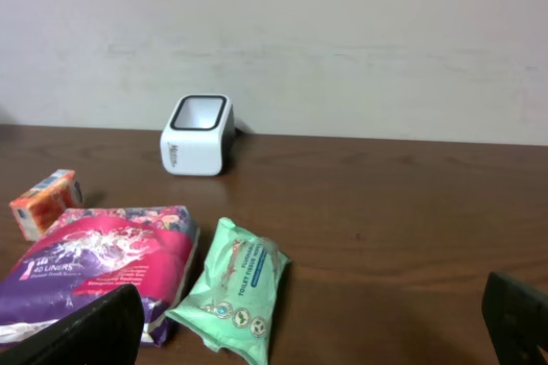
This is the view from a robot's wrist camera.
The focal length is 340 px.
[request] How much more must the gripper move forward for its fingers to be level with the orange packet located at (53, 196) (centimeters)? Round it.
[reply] 25 cm.
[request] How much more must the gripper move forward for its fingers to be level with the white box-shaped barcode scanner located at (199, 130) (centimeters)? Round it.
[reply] 38 cm.
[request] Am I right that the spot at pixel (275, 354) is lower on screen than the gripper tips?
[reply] Yes.
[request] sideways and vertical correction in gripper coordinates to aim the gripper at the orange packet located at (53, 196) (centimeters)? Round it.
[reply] 27 cm to the left; 9 cm down.
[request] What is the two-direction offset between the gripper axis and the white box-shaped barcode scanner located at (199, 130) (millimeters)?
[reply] 147 mm to the left; 52 mm down.
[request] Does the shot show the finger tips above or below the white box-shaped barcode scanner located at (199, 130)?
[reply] Below.
